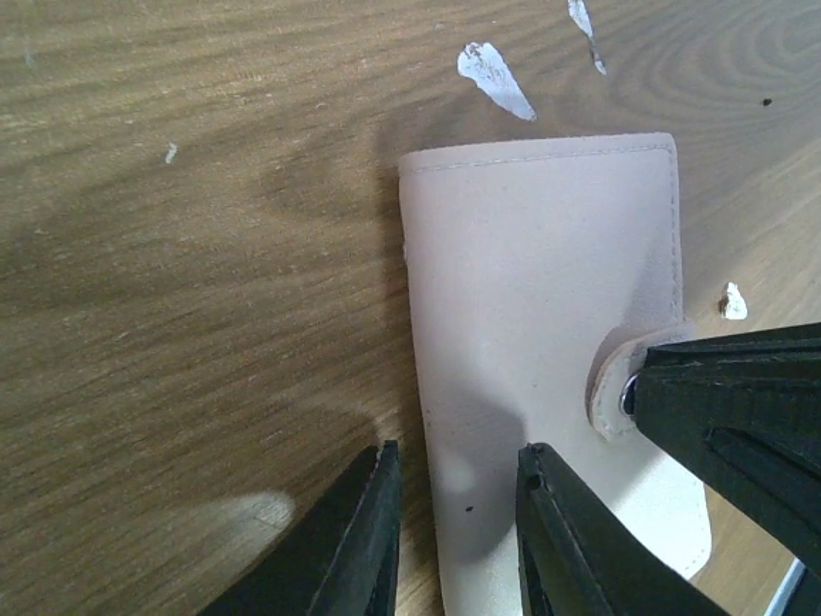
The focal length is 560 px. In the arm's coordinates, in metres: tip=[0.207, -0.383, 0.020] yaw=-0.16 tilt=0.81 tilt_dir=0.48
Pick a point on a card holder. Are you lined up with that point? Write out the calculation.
Card holder: pixel (547, 276)
Going straight down, the gripper lands at: (456, 481)
Offset right in the image ≈ 0.016 m
Offset up in the image ≈ 0.035 m
Image right, in the arm's axes = (cos(yaw), sin(yaw)) = (cos(-0.16), sin(-0.16)) = (0.987, -0.159)
Image up, in the arm's axes = (-sin(yaw), cos(yaw)) = (0.159, 0.987)
Move = offset right × image right + offset up × image up = 0.016 × (0.987, -0.159) + 0.035 × (0.159, 0.987) = (0.021, 0.032) m
Target = tip + move = (0.207, -0.383) + (0.021, 0.032) = (0.228, -0.351) m
Length of the move = √(0.021² + 0.032²) = 0.038 m
Lined up (within 0.02 m)? 0.038 ≥ 0.02, so no
